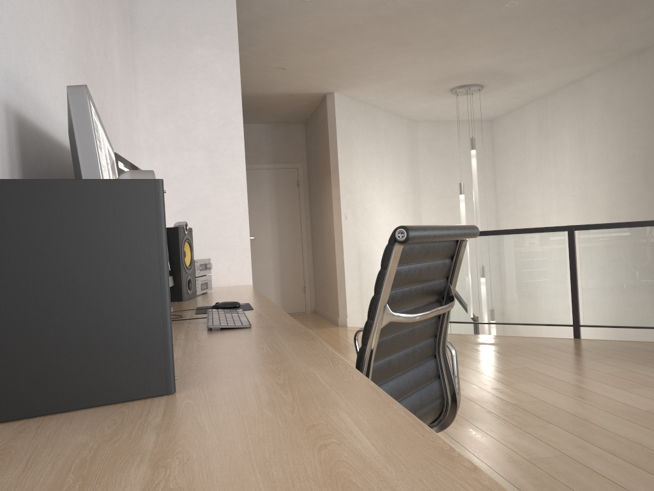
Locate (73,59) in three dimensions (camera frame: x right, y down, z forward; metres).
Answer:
(-0.75, -0.55, 1.68)

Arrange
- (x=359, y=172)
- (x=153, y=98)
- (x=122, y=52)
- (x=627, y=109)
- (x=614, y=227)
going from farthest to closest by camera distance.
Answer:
(x=359, y=172), (x=627, y=109), (x=614, y=227), (x=153, y=98), (x=122, y=52)

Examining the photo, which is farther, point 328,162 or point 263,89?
point 328,162

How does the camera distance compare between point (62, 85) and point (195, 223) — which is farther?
point (195, 223)

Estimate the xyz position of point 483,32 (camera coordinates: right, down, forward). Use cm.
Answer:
(134, -183, 487)

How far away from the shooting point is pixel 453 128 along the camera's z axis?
28.0 ft

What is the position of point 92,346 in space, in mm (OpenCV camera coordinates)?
(-334, 143, 807)

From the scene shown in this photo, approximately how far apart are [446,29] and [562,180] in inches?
124

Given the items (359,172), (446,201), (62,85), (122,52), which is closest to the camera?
(62,85)

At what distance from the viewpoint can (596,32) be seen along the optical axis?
5033mm

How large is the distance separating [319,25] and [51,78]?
3.42 m

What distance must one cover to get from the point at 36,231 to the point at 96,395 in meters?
0.25

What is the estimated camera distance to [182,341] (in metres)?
1.36

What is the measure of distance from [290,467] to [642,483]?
210 centimetres

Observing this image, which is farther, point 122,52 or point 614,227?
point 614,227

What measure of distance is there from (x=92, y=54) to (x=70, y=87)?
3.59ft

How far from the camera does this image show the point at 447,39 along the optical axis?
4.99 meters

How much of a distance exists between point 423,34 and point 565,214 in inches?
132

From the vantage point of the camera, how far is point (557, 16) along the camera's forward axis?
4.60 meters

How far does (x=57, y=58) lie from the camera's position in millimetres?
1489

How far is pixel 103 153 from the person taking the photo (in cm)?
121

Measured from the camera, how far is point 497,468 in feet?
7.66

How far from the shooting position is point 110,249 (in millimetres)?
821
